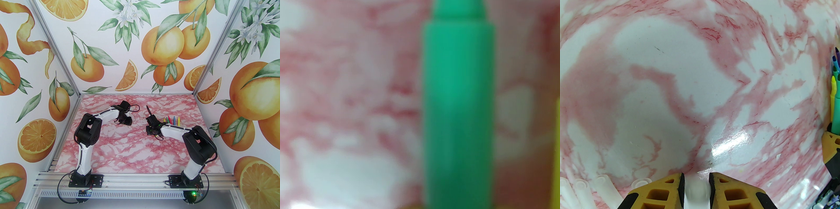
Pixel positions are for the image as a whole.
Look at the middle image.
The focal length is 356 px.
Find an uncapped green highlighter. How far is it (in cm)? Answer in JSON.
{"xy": [457, 61], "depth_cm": 6.5}
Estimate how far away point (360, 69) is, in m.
0.10
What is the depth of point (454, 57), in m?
0.07
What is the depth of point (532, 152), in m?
0.10
